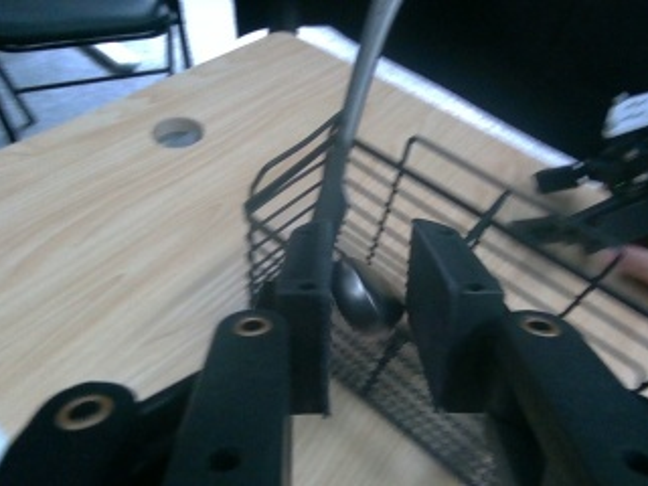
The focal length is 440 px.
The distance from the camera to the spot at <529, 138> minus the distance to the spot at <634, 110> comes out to 95.7 centimetres.
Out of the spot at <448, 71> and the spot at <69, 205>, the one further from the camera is the spot at <448, 71>.
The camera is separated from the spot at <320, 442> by 26.7 centimetres.
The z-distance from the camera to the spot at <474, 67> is 128.8 centimetres.
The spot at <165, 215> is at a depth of 37.0 centimetres.
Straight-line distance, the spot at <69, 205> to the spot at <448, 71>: 126.0 centimetres.
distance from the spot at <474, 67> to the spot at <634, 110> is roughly 108.0 centimetres
